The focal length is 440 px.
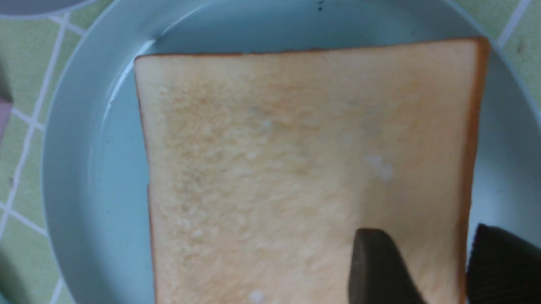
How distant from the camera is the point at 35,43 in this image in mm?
206

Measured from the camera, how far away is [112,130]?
0.643 feet

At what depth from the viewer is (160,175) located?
5.36 inches

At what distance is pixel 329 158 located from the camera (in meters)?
0.121

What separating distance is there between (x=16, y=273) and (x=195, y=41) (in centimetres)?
15.4

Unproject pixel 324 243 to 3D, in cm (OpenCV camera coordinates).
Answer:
(1.5, 2.6, 12.5)

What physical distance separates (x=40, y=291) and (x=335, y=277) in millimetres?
169

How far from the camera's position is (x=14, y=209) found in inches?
8.67

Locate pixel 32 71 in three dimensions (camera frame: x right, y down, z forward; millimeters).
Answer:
(-114, -39, 209)

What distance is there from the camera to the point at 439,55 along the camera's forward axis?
4.28 inches

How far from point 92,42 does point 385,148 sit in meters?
0.129

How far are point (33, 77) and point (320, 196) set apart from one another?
0.161 metres

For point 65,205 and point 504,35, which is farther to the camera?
point 65,205

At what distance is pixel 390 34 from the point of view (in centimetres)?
15.6

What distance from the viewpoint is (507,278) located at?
100 mm

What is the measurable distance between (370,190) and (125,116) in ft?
0.395

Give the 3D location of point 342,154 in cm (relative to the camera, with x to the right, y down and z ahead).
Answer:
(2.0, 0.1, 12.0)

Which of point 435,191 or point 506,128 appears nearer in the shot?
point 435,191

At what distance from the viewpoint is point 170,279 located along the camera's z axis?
14.0 centimetres

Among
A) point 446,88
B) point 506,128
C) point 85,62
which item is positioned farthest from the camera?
point 85,62

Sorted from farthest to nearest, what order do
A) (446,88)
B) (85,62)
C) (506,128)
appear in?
(85,62) → (506,128) → (446,88)

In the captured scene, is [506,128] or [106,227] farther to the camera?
[106,227]
